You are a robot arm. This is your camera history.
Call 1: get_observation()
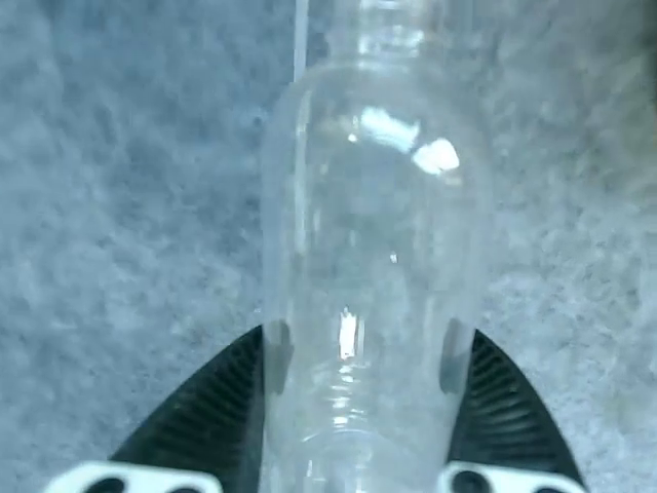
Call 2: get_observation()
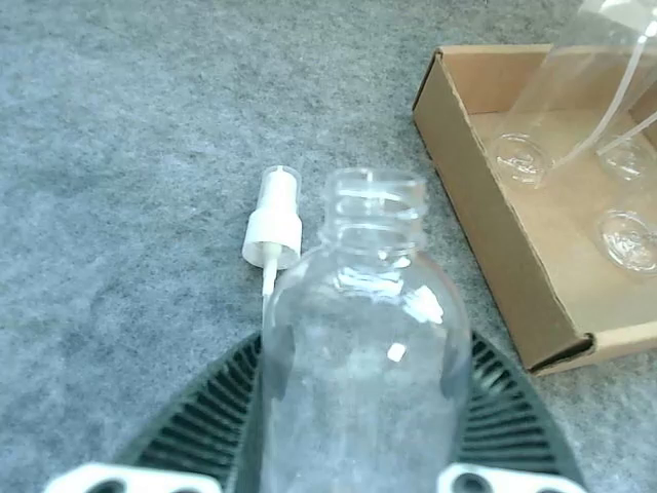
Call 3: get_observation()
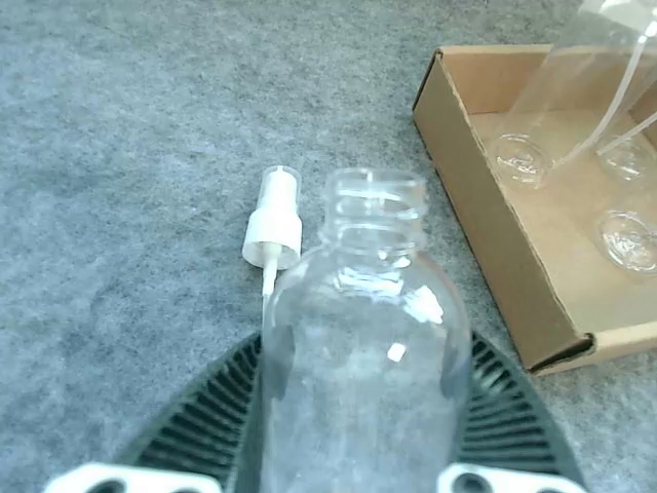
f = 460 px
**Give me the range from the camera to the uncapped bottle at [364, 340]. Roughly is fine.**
4 in

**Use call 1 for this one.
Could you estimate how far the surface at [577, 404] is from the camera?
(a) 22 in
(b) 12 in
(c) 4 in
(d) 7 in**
(d) 7 in

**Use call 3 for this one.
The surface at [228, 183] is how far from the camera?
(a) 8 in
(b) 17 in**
(a) 8 in

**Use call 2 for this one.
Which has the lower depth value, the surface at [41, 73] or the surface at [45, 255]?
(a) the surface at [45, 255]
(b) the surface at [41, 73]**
(a) the surface at [45, 255]

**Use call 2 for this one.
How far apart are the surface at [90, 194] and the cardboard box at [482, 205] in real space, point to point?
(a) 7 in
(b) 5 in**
(a) 7 in

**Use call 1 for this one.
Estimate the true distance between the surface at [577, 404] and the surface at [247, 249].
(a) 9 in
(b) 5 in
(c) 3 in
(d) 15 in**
(b) 5 in

